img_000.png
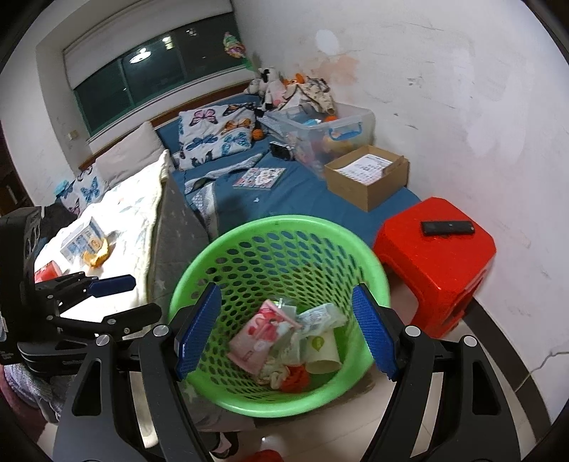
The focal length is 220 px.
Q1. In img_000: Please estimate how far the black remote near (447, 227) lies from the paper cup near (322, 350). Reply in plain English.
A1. About 41 cm apart.

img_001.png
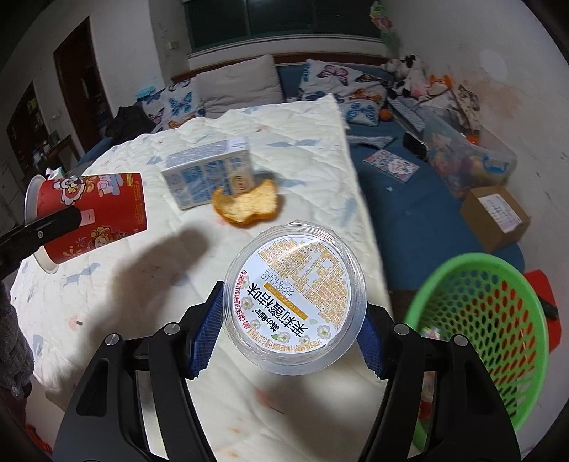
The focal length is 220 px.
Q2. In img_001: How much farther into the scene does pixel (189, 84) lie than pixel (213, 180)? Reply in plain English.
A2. The gap is 103 cm.

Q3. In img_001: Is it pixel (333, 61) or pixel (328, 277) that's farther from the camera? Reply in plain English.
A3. The farther one is pixel (333, 61).

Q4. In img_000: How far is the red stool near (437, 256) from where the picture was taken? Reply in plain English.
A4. 41 cm or so.

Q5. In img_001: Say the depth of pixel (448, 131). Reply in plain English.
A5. Roughly 60 cm.

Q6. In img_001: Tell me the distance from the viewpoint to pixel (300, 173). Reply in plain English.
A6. It's about 29 cm away.

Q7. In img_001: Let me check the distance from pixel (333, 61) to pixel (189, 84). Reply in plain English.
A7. Estimated: 116 cm.

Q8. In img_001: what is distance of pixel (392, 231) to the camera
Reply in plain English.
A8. I'd estimate 60 cm.

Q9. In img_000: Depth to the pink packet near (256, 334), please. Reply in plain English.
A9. The camera is 32 cm from the pink packet near (256, 334).

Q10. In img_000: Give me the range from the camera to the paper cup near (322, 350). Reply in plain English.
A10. The paper cup near (322, 350) sits about 33 cm away.

